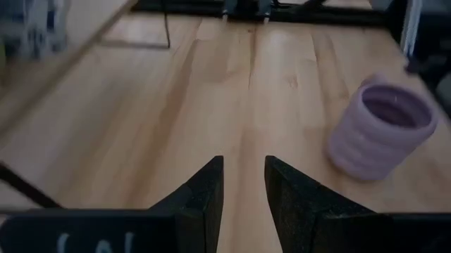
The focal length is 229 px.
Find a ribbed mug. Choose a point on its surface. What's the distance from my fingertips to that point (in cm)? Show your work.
Where the fingertips would meet: at (248, 168), depth ≈ 11.0 cm
Ribbed mug: at (384, 130), depth ≈ 23.4 cm
Forward = object depth - fingertip depth = 23.4 - 11.0 = 12.4 cm
Right of the fingertips ≈ 15.3 cm
Down from the fingertips ≈ -1.7 cm
Straight-line distance = √(forward² + right² + down²) = √(12.4² + 15.3² + (-1.7)²) = 19.8 cm
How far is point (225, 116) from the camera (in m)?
0.378
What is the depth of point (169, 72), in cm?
45.2
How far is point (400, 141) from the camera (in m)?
0.235
